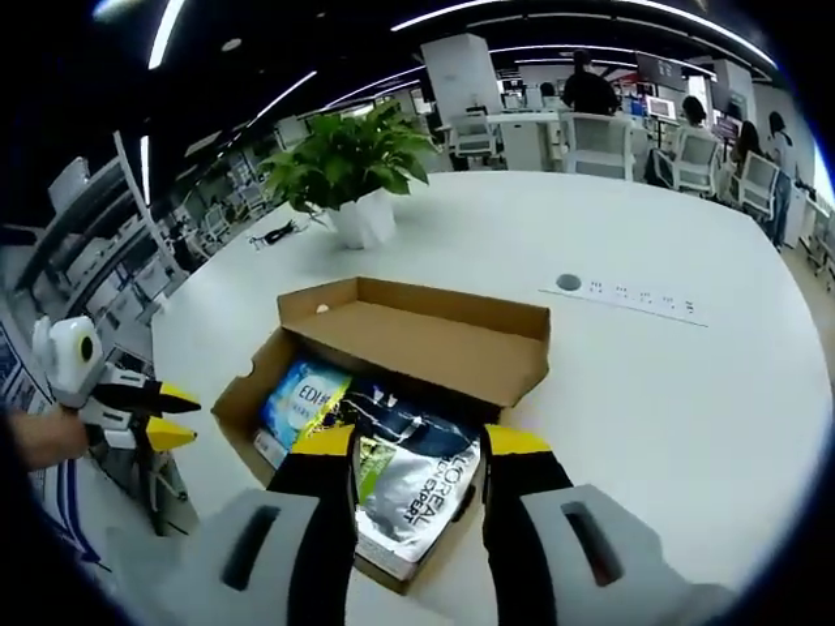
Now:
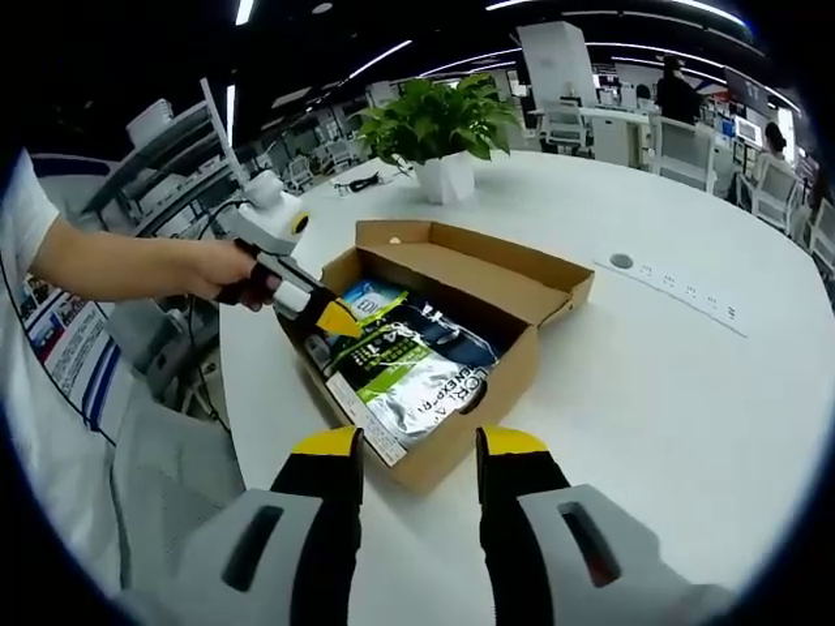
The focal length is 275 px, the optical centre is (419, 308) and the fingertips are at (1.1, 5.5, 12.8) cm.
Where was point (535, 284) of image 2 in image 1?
[487, 335]
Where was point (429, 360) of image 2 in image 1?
[398, 459]
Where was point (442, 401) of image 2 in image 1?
[427, 501]
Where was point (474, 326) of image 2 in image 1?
[436, 409]
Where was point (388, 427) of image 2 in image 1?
[379, 541]
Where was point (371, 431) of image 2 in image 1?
[363, 546]
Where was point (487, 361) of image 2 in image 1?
[461, 447]
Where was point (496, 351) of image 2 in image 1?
[467, 433]
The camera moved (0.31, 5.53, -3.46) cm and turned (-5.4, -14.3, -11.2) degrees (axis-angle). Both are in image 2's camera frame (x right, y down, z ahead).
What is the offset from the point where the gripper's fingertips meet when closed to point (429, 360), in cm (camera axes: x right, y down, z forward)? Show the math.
In image 1: (398, 459)
Lens distortion: too large to triangulate
Depth by eye ≈ 24.2 cm
Right of the camera = (x − centre x) × depth / focal length = (429 − 419) × 24.2 / 275 = 0.9 cm
Down from the camera = (y − centre y) × depth / focal length = (360 − 308) × 24.2 / 275 = 4.6 cm
Offset = (right, down, depth) − fingertips = (0.9, 4.6, 24.2) − (1.1, 5.5, 12.8) = (-0.2, -0.9, 11.4) cm
Is that point where the fingertips would close? no
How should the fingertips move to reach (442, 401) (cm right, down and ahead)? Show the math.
In image 1: (427, 501)
Lens distortion: too large to triangulate
Depth by eye ≈ 20.8 cm
Right of the camera ≈ 1.9 cm
Down from the camera ≈ 7.3 cm
Offset = (right, down, depth) − fingertips = (1.9, 7.3, 20.8) − (1.1, 5.5, 12.8) = (0.8, 1.8, 8.0) cm
Is that point where the fingertips would close? no
